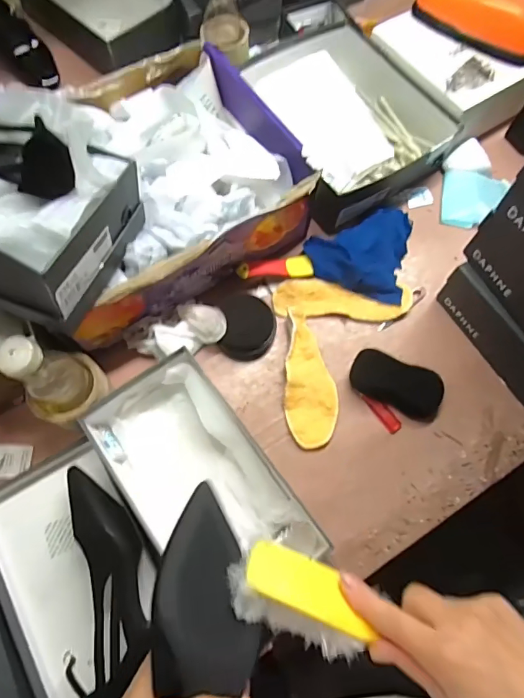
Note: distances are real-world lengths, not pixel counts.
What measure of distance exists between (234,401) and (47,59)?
2.415ft

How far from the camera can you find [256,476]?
0.562 meters

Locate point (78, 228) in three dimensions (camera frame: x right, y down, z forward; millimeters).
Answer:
(-179, -118, 436)

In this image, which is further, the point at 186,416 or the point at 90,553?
the point at 186,416

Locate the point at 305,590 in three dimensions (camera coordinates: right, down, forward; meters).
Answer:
(0.032, 0.175, 0.328)

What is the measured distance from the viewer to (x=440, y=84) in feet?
2.314

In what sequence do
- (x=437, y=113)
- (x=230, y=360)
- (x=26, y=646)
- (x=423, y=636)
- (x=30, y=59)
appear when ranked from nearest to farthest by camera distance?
(x=423, y=636), (x=26, y=646), (x=230, y=360), (x=437, y=113), (x=30, y=59)

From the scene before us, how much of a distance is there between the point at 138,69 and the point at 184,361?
1.459ft

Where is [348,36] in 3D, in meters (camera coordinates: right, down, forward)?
(0.149, -0.538, 0.765)

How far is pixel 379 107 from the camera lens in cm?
80.9

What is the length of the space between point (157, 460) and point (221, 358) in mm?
165

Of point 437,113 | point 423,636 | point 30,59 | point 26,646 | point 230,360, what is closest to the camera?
point 423,636

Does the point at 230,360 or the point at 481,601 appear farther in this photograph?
the point at 230,360

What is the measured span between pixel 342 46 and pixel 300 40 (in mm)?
75

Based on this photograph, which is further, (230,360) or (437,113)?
(437,113)

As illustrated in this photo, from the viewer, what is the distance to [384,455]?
2.011 feet

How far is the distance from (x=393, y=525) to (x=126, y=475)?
35.3cm

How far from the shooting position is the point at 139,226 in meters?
0.562

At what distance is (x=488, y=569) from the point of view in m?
1.236

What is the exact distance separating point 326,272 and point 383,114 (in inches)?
14.03

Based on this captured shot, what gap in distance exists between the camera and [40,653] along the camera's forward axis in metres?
0.524

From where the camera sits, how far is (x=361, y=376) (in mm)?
639

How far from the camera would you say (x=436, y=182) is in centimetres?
78.4
